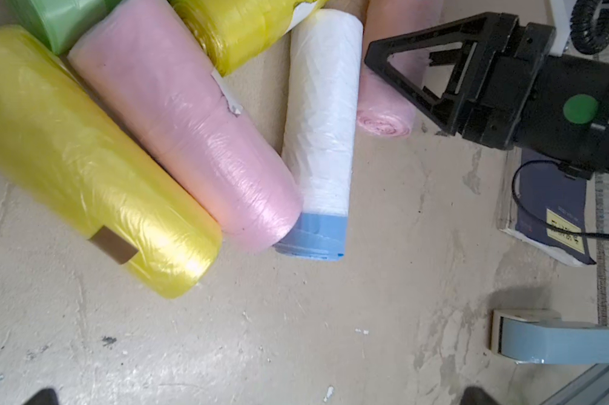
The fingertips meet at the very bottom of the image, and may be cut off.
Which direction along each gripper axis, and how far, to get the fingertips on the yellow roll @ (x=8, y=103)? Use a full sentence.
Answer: The fingertips will meet the yellow roll @ (x=8, y=103) after a gripper-frame move of 9.5 cm to the left, 4.1 cm up and 8.6 cm forward.
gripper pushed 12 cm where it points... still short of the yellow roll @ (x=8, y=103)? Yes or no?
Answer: no
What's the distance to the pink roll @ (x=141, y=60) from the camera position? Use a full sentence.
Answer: The pink roll @ (x=141, y=60) has a depth from the camera of 17.6 cm.
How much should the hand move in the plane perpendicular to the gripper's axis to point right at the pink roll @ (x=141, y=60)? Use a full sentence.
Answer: The end effector points straight at the pink roll @ (x=141, y=60) after shifting 5.2 cm to the left and 5.0 cm up.
